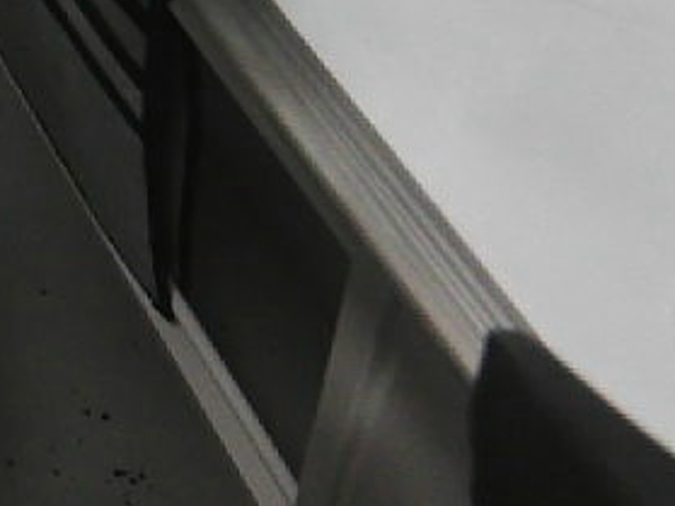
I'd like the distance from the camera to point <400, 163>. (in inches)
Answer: 11.4in
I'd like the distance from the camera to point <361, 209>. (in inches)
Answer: 11.7in
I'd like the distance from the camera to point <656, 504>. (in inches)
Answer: 3.4in
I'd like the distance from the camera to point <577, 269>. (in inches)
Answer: 10.6in
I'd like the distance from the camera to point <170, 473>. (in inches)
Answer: 46.8in
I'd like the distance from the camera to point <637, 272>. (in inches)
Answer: 10.3in
